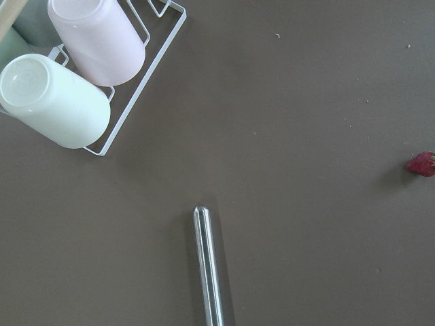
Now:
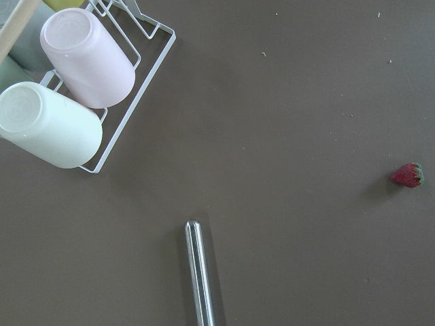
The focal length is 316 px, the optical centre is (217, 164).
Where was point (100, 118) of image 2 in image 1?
[108, 97]
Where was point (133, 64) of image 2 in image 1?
[143, 42]
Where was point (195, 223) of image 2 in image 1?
[204, 209]
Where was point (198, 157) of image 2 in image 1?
[207, 141]
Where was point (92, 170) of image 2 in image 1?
[98, 153]
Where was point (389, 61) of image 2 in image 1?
[408, 46]
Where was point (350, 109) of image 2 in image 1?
[366, 94]
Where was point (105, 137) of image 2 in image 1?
[112, 118]
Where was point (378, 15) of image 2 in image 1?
out of view
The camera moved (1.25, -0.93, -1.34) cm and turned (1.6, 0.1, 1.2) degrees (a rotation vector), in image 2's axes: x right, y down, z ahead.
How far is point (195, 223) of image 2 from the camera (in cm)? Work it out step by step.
Same point in image 1: (204, 209)
Lens distortion: small
Corrected for the turn = (204, 209) rotated by (-1.6, -0.1, -1.2) degrees = (204, 218)
Disparity in x = 204 - 195 = 9 px, too small to triangulate
Depth ≈ 41.1 cm
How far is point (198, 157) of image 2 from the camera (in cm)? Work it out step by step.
Same point in image 1: (207, 141)
Lens distortion: small
Corrected for the turn = (207, 141) rotated by (-1.6, -0.1, -1.2) degrees = (206, 150)
Disparity in x = 206 - 198 = 8 px, too small to triangulate
Depth ≈ 43.6 cm
